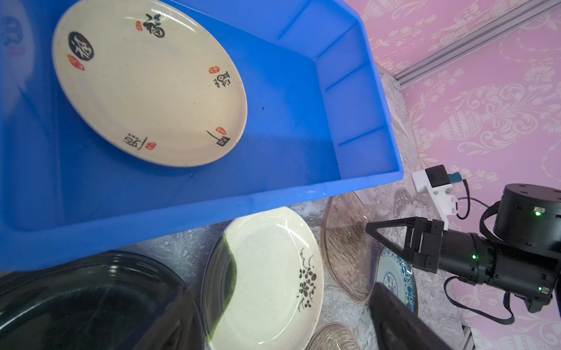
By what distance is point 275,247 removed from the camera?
24.9 cm

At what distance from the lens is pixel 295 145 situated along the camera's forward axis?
0.304 metres

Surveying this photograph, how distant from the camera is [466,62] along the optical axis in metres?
0.608

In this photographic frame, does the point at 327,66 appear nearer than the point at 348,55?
No

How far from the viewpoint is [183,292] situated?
8.8cm

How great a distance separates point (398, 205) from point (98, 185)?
0.523 meters

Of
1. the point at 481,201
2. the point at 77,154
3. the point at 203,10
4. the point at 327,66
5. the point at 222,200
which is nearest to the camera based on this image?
the point at 222,200

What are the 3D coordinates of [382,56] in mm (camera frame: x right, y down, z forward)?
(300, -327, 622)

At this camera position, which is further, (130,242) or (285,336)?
(285,336)

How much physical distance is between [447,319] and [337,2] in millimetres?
681

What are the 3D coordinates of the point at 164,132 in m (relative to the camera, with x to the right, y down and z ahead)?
(-0.103, -0.035, 0.190)

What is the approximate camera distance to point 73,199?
149 mm

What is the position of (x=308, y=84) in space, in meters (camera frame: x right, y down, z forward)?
(0.046, -0.141, 0.354)

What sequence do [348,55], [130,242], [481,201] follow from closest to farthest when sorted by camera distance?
[130,242] < [348,55] < [481,201]

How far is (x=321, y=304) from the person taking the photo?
0.253 m

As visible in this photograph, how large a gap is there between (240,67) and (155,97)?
4.68 inches

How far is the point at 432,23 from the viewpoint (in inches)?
20.79

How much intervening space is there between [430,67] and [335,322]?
0.739 m

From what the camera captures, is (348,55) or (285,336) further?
(348,55)

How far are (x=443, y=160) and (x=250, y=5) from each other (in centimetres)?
68.4

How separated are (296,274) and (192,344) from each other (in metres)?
0.129

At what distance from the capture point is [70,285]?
0.436 feet

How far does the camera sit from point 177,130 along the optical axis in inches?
7.81
